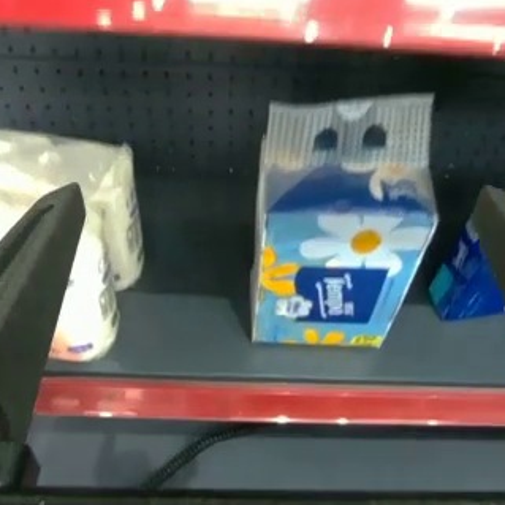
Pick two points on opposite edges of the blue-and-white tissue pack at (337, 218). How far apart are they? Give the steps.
Actual span: about 14.0 cm
Opposite edges: (257, 216), (436, 221)
Span in the image = sqrt((436 - 257)^2 + (221 - 216)^2) = 179 px
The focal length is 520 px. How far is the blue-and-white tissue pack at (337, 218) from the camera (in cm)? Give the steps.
Distance from the camera = focal length * actual span / span in the image = 520 * 14.0 / 179 = 40.7 cm
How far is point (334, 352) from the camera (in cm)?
54.2
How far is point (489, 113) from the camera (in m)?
0.619
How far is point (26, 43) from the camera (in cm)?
56.3
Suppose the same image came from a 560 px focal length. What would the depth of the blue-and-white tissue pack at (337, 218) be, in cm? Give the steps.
Distance from the camera = focal length * actual span / span in the image = 560 * 14.0 / 179 = 43.8 cm
